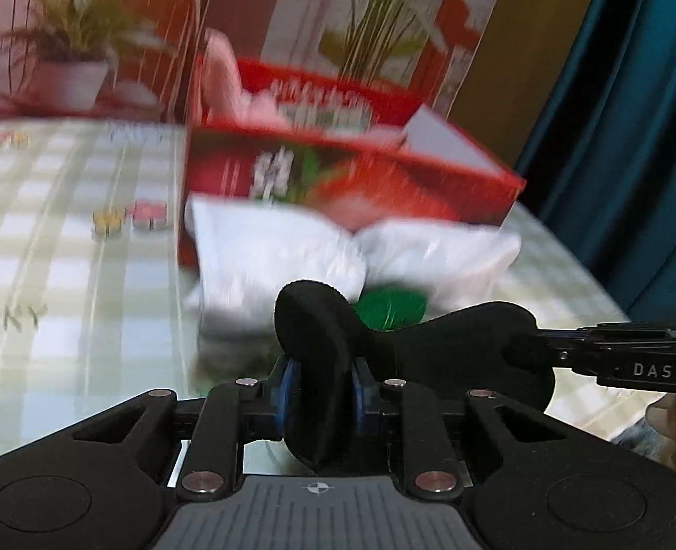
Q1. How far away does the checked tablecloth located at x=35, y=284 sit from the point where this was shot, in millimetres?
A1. 228

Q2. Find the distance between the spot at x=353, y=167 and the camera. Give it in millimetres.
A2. 278

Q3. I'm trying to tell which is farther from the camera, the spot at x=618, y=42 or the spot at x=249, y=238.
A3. spot at x=618, y=42

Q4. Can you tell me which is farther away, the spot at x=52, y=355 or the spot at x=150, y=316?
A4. spot at x=150, y=316

